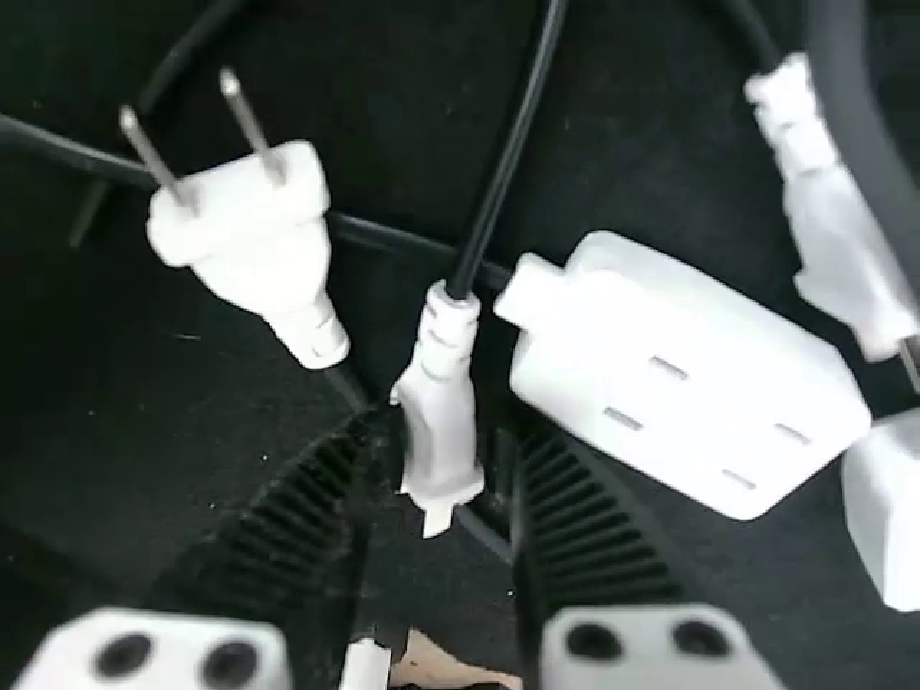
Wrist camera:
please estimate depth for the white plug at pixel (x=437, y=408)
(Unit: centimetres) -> I'd estimate 11.5 cm.
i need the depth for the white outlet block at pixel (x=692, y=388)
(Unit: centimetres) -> 10.0 cm or so.
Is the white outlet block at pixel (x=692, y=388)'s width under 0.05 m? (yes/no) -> yes
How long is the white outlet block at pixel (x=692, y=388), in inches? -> My estimate is 2.3 in.
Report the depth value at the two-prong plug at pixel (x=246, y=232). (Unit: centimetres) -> Approximately 9.7 cm.
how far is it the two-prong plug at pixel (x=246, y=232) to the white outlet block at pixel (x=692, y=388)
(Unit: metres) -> Estimated: 0.071 m.
